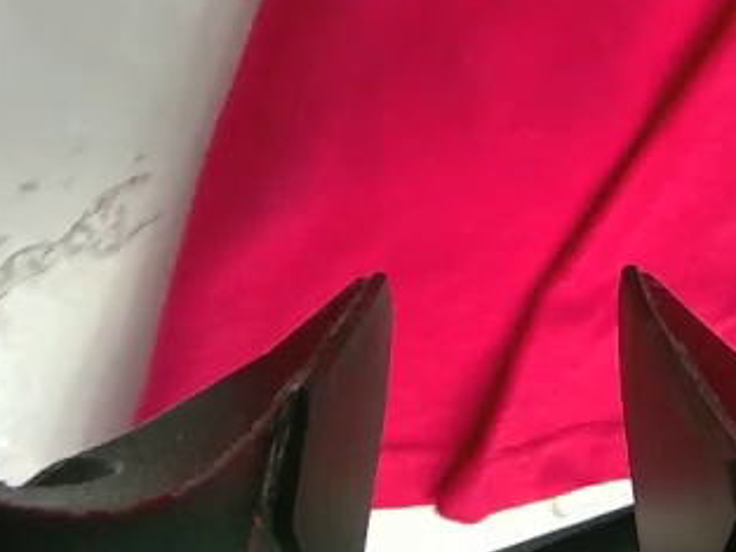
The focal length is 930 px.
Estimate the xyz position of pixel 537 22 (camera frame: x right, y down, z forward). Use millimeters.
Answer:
(31, -46, 162)

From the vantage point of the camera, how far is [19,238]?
0.162 m

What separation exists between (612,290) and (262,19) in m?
0.118

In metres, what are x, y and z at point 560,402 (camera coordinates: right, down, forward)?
(0.052, 0.034, 0.249)

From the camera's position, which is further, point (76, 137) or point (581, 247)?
point (581, 247)

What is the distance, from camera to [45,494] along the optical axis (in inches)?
2.72

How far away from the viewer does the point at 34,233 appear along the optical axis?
16.2cm

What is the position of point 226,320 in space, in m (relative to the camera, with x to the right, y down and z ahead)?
(-0.026, 0.008, 0.186)

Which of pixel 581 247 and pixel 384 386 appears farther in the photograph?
pixel 581 247

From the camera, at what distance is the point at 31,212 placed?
159mm

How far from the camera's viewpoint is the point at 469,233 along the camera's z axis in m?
0.196

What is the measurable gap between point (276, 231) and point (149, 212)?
23 millimetres

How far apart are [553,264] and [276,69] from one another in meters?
0.089

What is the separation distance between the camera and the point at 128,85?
148mm

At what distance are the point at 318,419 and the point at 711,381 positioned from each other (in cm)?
4.2

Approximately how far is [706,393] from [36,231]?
114 mm

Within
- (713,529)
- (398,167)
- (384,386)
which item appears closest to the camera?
(713,529)

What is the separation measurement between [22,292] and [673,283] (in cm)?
15.0

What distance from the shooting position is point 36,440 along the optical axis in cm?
19.5

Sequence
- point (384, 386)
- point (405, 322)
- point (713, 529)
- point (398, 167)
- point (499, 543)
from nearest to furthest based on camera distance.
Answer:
1. point (713, 529)
2. point (384, 386)
3. point (398, 167)
4. point (405, 322)
5. point (499, 543)

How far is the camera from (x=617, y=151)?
19.4 cm

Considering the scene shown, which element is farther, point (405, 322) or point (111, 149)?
point (405, 322)

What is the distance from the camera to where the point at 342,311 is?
0.423ft
